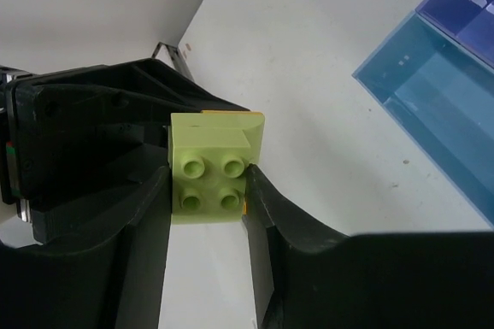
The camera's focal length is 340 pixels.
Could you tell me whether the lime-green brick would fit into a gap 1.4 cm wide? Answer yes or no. no
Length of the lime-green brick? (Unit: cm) 5.1 cm
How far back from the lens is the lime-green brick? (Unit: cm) 13.8 cm
